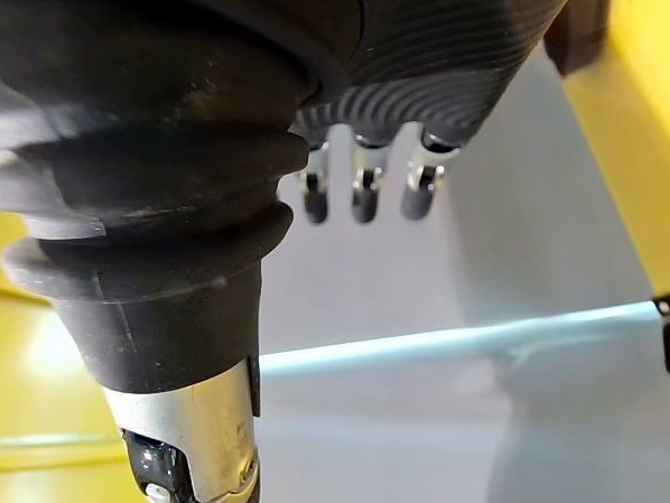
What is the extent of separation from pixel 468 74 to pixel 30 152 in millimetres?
94

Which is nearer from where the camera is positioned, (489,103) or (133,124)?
(133,124)

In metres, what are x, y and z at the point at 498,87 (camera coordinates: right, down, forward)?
(0.046, -0.046, 0.098)

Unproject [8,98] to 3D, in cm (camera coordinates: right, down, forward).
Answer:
(-4.4, -2.1, 4.3)

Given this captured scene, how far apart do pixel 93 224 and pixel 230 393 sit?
0.156 ft

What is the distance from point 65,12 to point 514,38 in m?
0.086

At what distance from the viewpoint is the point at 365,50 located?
0.073m

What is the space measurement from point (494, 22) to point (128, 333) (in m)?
0.097

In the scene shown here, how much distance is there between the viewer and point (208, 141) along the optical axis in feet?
0.166

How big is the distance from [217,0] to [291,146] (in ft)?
0.088

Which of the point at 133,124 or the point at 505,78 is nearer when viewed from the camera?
the point at 133,124

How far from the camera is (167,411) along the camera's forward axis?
7.2cm

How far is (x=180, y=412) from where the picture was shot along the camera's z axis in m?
0.073

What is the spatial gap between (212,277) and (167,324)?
0.044 ft

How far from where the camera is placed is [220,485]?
8.5 cm

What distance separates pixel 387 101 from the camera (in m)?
0.097

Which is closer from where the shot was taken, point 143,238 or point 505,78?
point 143,238

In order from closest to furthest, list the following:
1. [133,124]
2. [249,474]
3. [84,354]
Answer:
[133,124]
[84,354]
[249,474]

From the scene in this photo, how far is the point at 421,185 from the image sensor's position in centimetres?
17.7

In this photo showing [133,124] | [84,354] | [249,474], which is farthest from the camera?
[249,474]

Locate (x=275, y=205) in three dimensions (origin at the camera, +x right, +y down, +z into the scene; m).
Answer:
(-0.013, -0.010, 0.071)

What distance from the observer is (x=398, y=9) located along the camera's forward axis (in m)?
0.064

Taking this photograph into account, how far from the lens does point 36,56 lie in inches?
1.50
